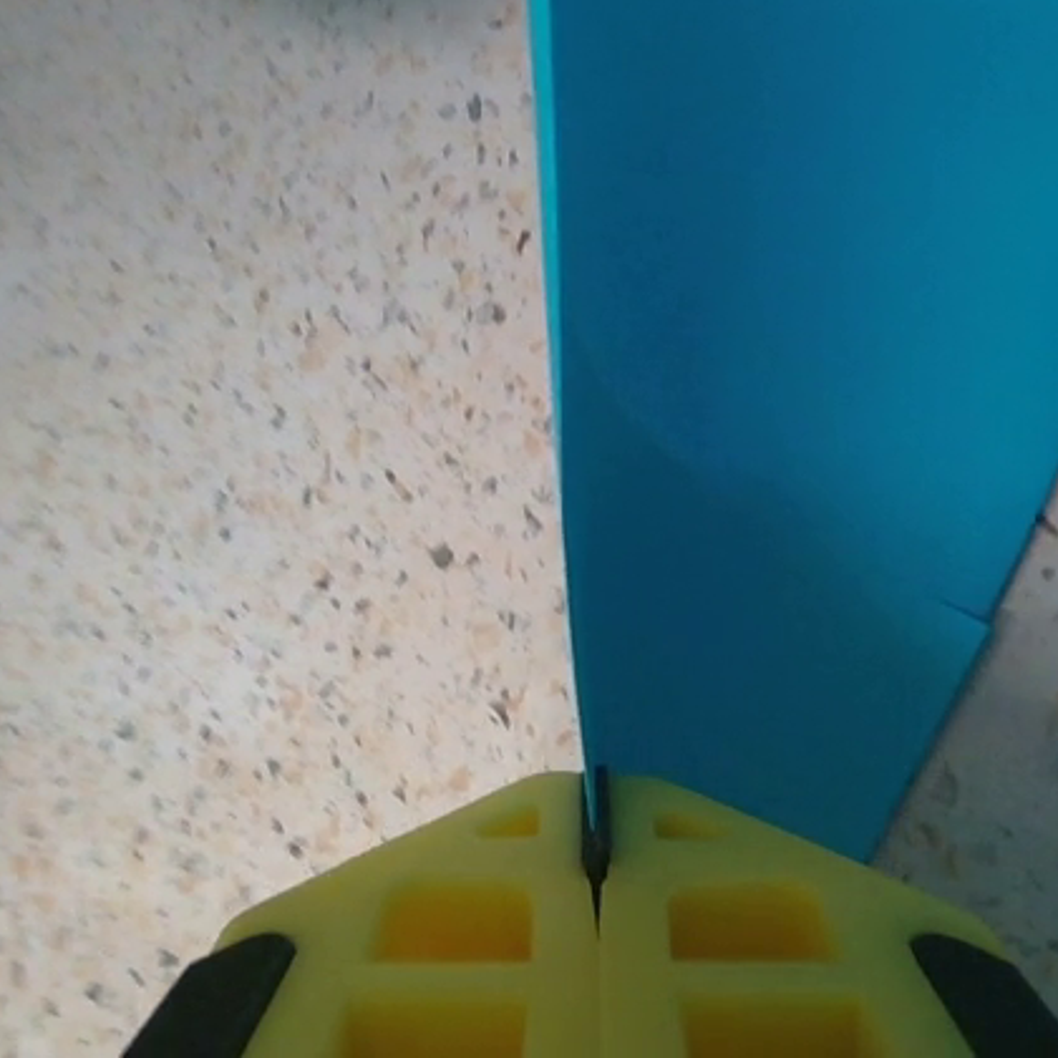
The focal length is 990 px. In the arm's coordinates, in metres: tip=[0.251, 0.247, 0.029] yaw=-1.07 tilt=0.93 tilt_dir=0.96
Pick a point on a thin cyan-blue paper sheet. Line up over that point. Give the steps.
Thin cyan-blue paper sheet: pixel (887, 107)
Where the gripper would land: (700, 827)
Offset right in the image ≈ 0.031 m
Offset up in the image ≈ 0.083 m
Image right, in the arm's axes = (cos(yaw), sin(yaw)) = (cos(-1.07), sin(-1.07)) = (0.480, -0.877)
Image up, in the arm's axes = (-sin(yaw), cos(yaw)) = (0.877, 0.480)
Move = offset right × image right + offset up × image up = 0.031 × (0.480, -0.877) + 0.083 × (0.877, 0.480) = (0.088, 0.013) m
Goal = tip + move = (0.251, 0.247) + (0.088, 0.013) = (0.339, 0.260) m
Distance to move = √(0.088² + 0.013²) = 0.089 m
Already lined up (within 0.02 m)? 0.089 ≥ 0.02, so no
